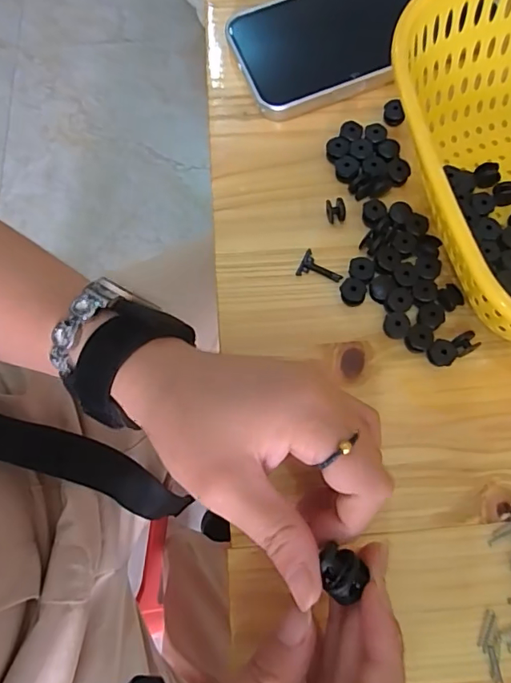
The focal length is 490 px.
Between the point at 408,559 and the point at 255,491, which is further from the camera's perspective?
the point at 408,559

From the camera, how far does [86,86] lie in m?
1.336

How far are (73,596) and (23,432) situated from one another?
110 millimetres

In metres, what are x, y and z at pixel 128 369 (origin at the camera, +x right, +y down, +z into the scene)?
(-0.054, 0.012, 0.216)

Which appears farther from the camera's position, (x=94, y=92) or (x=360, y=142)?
(x=94, y=92)

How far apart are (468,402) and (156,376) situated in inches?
6.19

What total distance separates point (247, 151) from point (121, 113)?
1166 mm

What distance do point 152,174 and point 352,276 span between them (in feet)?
3.618

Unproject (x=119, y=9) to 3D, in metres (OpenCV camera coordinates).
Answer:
(-0.384, -0.952, 1.414)

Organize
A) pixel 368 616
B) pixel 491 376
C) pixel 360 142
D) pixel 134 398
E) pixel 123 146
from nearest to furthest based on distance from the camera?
pixel 368 616
pixel 134 398
pixel 491 376
pixel 360 142
pixel 123 146

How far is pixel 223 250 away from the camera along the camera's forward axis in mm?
282

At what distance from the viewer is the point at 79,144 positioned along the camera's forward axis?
1.303m

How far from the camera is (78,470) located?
13.66 inches

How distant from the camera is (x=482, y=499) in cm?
23.0

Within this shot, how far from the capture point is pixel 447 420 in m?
0.242

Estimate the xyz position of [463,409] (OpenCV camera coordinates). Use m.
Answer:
(0.108, 0.035, 0.243)

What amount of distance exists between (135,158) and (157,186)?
0.116 m

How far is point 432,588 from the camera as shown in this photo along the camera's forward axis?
220 millimetres

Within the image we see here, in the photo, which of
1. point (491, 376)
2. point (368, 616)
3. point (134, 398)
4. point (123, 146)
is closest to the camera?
point (368, 616)

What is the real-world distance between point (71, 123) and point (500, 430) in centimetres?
137.9

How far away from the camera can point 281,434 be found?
18.0cm

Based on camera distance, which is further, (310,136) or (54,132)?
(54,132)

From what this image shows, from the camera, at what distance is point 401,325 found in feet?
0.815
